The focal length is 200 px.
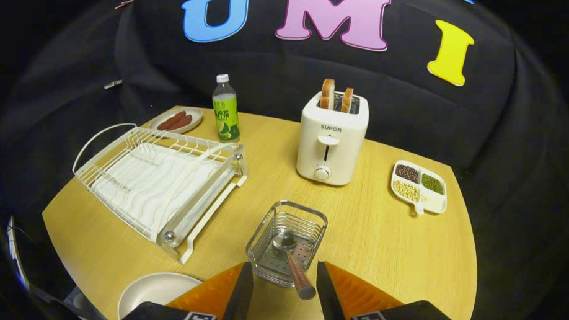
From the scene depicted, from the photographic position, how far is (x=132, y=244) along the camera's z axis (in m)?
0.260

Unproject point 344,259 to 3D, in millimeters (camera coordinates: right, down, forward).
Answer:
(90, 169, 260)

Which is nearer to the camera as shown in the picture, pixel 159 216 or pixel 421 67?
pixel 159 216

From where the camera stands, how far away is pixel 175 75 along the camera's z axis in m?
0.721

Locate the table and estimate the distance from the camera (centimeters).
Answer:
(383,246), 27.6 centimeters

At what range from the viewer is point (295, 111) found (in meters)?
0.690

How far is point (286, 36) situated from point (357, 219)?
2.016 feet

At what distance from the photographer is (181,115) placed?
637mm

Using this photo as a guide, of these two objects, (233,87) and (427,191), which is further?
(233,87)

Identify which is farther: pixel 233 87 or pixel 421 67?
pixel 233 87

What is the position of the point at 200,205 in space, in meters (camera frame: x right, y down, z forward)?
(-0.144, 0.085, 0.317)

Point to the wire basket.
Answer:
(268, 263)

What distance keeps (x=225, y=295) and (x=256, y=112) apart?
71.9 centimetres

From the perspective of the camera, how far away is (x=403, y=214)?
13.01 inches

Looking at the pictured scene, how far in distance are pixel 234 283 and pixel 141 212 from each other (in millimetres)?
323

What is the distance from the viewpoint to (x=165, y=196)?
0.338m

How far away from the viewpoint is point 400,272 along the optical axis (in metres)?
0.231

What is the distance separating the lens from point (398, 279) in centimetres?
22.1

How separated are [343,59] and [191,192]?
57.6cm
